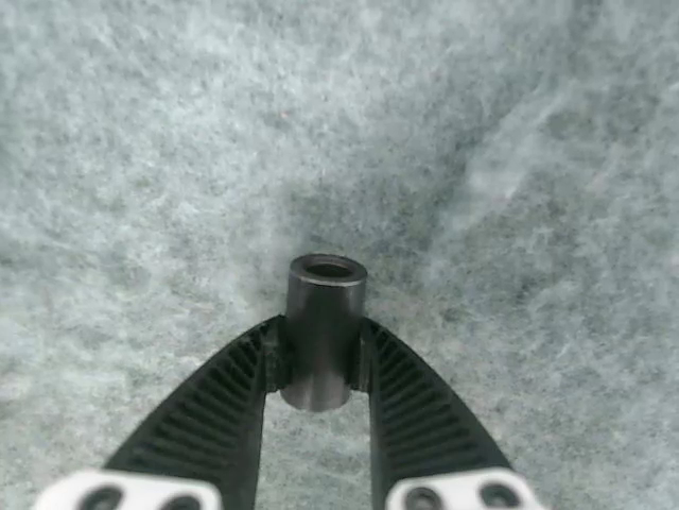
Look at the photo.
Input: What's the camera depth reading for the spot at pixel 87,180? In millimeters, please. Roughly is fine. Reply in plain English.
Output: The distance between the lens and the spot at pixel 87,180 is 119 millimetres.
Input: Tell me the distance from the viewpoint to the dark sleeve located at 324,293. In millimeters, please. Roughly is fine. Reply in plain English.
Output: The estimated depth of the dark sleeve located at 324,293 from the camera is 108 millimetres.
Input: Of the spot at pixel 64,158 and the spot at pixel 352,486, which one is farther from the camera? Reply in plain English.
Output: Between the spot at pixel 352,486 and the spot at pixel 64,158, the one lying at greater depth is the spot at pixel 352,486.
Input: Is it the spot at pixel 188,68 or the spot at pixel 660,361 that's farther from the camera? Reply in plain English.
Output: In terms of distance to the camera, between the spot at pixel 188,68 and the spot at pixel 660,361 the larger belongs to the spot at pixel 660,361.
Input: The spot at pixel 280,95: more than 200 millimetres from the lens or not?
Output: no
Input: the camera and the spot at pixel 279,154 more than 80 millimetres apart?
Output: yes
